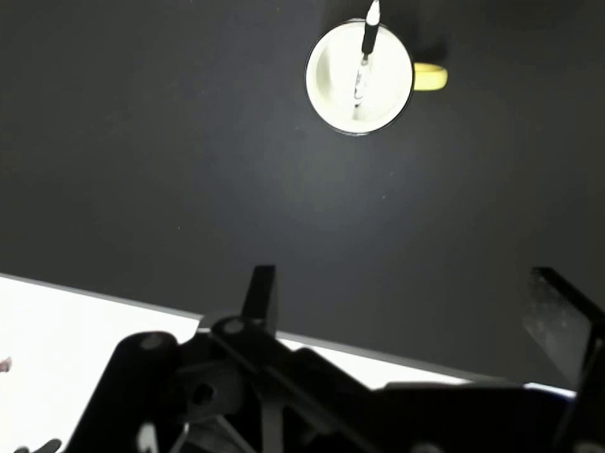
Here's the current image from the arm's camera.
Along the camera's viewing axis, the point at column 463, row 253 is 55 cm out.
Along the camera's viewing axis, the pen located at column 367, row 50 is 39 cm out.
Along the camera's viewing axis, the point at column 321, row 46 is 39 cm out.
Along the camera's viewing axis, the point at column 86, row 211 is 60 cm out.
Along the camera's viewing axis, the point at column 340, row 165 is 52 cm out.
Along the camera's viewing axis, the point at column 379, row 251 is 56 cm out.
